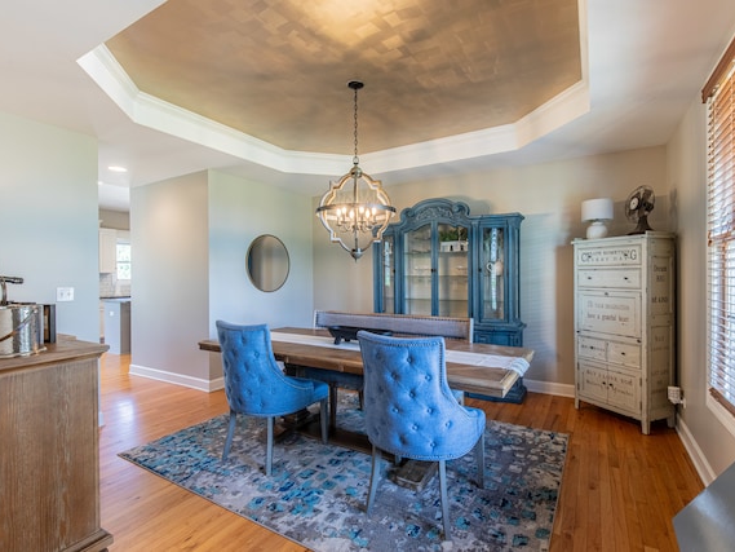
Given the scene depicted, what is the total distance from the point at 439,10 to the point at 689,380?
116 inches

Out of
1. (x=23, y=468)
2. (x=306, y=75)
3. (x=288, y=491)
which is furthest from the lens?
(x=306, y=75)

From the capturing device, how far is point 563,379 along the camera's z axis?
12.6 feet

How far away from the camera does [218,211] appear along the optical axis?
4.14 m

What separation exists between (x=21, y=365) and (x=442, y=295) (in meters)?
3.50

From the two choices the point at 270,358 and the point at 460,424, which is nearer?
the point at 460,424

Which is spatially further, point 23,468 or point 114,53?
point 114,53

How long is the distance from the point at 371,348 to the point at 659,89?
2.43 metres

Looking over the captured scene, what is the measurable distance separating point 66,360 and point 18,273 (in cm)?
194

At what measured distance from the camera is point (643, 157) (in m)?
3.43

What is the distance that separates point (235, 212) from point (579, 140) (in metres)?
3.56

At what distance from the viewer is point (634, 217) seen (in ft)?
10.6

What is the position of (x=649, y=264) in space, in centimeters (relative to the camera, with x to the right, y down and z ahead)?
(217, -9, 290)

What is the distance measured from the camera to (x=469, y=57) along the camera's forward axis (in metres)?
2.44

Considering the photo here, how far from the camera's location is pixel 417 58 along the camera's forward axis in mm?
2444

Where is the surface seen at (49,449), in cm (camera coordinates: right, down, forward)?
(-121, 66, 143)

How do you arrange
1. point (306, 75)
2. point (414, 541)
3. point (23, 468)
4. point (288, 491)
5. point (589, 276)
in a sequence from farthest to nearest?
point (589, 276) > point (306, 75) > point (288, 491) > point (414, 541) > point (23, 468)

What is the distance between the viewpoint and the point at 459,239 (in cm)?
403

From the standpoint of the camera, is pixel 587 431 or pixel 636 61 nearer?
pixel 636 61

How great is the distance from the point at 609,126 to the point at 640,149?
2.56 ft

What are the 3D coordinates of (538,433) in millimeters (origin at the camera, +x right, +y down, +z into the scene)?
(1328, 1227, 2924)

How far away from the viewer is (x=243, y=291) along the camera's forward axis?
4.44 meters

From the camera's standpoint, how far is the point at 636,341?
297 cm
